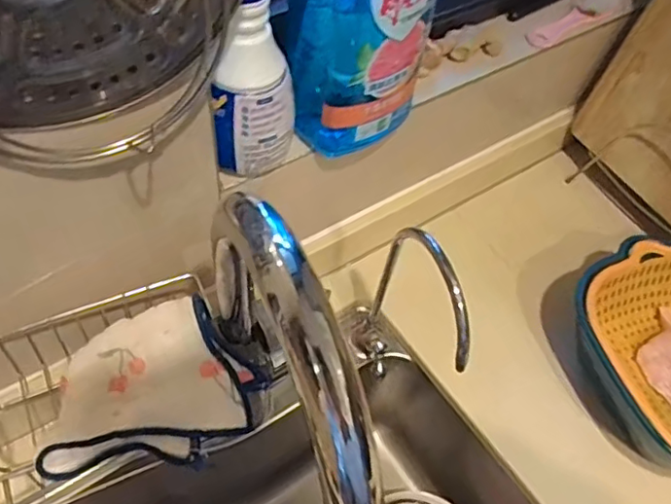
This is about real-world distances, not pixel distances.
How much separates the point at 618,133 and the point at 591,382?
12.64 inches

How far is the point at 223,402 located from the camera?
1.384 feet

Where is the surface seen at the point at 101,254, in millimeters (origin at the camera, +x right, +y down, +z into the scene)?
(-187, 2, 477)

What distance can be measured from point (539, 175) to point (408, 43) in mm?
421

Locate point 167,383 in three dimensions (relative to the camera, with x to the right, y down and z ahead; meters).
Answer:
(-0.121, 0.095, 0.429)

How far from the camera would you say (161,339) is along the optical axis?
459mm

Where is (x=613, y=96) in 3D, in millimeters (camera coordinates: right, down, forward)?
(345, -193, 741)

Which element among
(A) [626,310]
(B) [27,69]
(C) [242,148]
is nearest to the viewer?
(B) [27,69]

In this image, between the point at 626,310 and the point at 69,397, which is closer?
the point at 69,397

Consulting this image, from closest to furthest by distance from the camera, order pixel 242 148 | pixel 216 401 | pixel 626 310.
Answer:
1. pixel 216 401
2. pixel 242 148
3. pixel 626 310

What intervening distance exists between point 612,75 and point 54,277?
2.200 feet

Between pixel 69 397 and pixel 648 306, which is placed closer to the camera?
pixel 69 397

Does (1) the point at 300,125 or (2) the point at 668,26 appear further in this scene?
(2) the point at 668,26

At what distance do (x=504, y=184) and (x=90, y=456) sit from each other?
1.978 ft

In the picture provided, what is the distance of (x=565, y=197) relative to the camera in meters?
0.80

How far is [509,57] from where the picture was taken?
0.66m

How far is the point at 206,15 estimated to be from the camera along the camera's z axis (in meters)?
0.35

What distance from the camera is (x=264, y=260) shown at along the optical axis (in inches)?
10.62

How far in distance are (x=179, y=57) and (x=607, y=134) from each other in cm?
59.0

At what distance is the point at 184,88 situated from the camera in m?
0.39

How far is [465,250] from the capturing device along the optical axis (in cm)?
73.8

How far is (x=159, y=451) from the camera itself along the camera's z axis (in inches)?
15.88

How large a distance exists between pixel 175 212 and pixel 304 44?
169 mm
